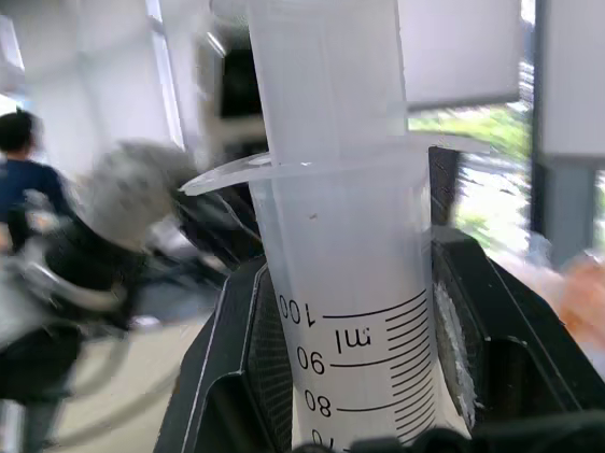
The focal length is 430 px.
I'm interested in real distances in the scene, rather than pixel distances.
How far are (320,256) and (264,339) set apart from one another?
0.057ft

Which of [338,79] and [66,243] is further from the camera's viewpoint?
[66,243]

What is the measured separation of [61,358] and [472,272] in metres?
0.299

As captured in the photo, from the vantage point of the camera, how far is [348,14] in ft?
0.230

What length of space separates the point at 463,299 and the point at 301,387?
40 mm

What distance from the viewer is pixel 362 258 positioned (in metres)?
0.075

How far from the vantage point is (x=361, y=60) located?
7.3 centimetres

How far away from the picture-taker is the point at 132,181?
0.873 ft

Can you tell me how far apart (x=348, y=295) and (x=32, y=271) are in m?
0.277

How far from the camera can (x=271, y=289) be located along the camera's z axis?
85mm

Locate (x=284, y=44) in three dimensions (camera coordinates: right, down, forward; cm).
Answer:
(-0.3, -3.1, 7.3)

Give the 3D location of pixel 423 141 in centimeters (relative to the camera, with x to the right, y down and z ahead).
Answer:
(2.2, -1.5, 7.6)

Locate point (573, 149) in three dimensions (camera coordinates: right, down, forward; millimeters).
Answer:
(532, -152, 816)

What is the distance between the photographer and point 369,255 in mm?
75

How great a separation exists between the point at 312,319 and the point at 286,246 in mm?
14

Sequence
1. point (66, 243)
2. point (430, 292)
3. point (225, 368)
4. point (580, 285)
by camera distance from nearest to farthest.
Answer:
1. point (225, 368)
2. point (430, 292)
3. point (66, 243)
4. point (580, 285)

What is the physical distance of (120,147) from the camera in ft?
0.917

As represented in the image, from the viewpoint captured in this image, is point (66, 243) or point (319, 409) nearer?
point (319, 409)

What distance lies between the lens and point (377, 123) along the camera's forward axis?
75 mm

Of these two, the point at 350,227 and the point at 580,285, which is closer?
the point at 350,227

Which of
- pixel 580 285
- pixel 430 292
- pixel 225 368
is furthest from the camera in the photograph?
pixel 580 285

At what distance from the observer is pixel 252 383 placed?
0.062 metres

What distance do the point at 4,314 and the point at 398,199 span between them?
0.942 feet
